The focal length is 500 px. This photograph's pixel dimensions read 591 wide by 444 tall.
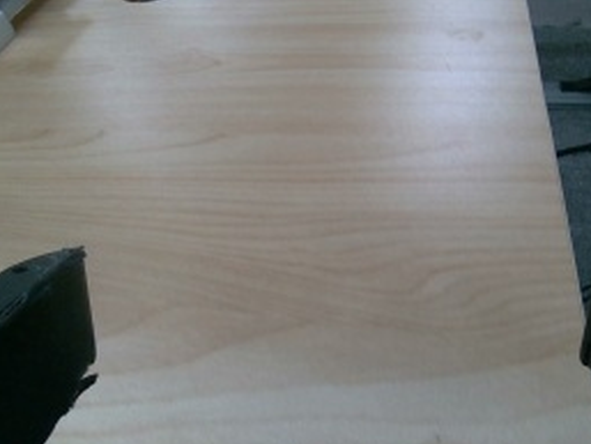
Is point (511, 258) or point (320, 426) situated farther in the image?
point (511, 258)

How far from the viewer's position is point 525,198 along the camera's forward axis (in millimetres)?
196

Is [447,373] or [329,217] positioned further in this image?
[329,217]

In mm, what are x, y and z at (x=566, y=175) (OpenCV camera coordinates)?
(554, -93, 1017)

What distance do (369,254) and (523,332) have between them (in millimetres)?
59

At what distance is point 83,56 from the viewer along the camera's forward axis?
313 mm

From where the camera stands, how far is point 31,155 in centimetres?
25.4

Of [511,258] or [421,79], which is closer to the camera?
[511,258]

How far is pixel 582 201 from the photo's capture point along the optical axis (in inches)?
38.32

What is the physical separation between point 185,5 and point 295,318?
0.834 ft

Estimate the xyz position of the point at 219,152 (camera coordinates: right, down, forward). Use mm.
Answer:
(-36, -32, 237)

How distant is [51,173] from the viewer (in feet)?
0.796

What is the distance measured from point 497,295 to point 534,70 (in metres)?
0.136

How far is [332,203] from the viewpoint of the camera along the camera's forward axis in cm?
20.7

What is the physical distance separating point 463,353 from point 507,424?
0.080ft

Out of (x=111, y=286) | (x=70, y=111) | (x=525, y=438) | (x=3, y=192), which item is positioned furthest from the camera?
(x=70, y=111)

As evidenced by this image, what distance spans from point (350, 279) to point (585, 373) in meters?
0.079

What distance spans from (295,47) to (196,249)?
14.7 centimetres

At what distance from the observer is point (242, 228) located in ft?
0.672

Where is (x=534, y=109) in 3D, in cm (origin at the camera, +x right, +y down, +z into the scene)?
(10.9, -5.1, 22.9)

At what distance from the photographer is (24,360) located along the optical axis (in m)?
0.070

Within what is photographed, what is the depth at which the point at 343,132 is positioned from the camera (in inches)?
9.27

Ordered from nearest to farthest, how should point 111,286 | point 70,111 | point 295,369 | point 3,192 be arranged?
1. point 295,369
2. point 111,286
3. point 3,192
4. point 70,111
